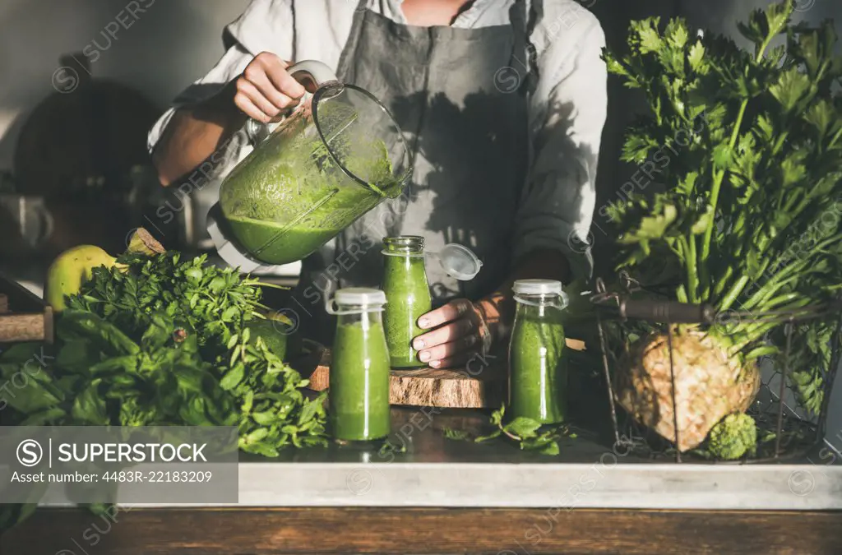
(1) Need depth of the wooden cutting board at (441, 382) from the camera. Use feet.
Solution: Approximately 4.7 feet.
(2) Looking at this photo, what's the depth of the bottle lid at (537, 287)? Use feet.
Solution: Approximately 4.3 feet.
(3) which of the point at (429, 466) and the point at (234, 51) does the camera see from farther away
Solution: The point at (234, 51).
